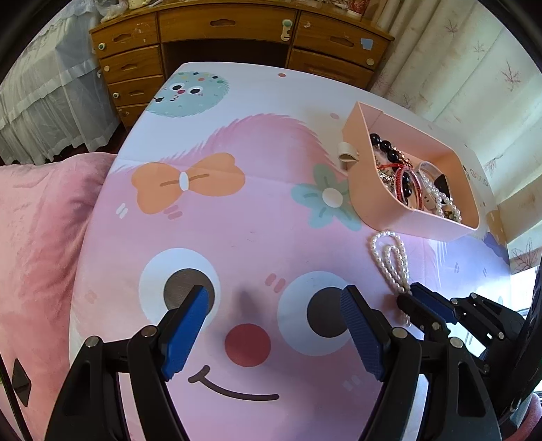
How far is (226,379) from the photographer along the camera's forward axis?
124 mm

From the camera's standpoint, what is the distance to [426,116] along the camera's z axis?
0.393m

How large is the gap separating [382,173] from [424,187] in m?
0.057

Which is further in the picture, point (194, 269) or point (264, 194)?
point (264, 194)

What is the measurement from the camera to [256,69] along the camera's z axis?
279 millimetres

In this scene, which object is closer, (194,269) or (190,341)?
(190,341)

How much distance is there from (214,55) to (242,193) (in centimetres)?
76.8

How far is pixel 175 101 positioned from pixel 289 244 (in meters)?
0.228

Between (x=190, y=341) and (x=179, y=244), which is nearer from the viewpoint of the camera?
(x=190, y=341)

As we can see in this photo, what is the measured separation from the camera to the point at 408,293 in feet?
0.500

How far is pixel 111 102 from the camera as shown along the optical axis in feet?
2.537

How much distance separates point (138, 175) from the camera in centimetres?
18.0

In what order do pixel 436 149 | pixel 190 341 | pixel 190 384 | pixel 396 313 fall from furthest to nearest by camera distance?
pixel 436 149 > pixel 396 313 > pixel 190 384 > pixel 190 341

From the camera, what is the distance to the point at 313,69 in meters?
0.659

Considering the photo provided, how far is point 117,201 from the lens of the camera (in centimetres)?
16.7

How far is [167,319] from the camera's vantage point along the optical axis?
0.260 ft

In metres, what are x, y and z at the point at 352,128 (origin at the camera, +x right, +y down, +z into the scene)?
(0.087, -0.101, 0.207)

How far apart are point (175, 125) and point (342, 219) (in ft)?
0.669

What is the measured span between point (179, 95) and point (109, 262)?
0.722 feet

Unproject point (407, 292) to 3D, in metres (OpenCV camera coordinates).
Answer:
(0.122, 0.063, 0.157)

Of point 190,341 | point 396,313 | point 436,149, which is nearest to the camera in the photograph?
point 190,341

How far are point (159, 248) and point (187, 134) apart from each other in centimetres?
12.4

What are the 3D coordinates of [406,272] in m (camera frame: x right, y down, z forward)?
(0.132, 0.048, 0.175)
